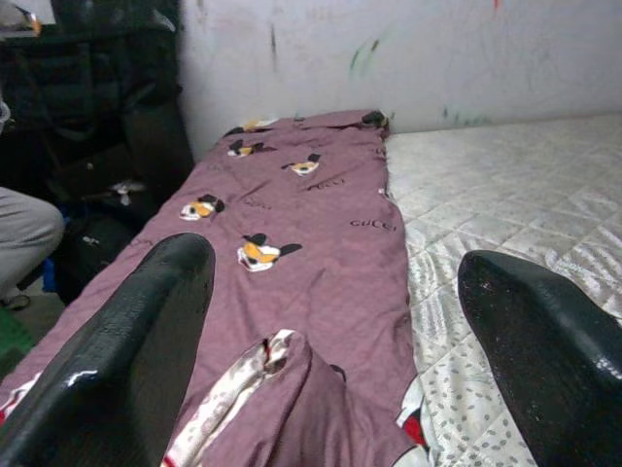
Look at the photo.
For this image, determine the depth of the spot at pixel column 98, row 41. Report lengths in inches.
41.0 in
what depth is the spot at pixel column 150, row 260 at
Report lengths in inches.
3.3 in
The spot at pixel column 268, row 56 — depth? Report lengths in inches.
53.3 in
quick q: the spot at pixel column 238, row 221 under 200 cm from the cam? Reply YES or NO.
YES
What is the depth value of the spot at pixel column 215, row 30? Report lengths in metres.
1.331 m
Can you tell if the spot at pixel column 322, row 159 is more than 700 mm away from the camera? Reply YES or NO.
YES
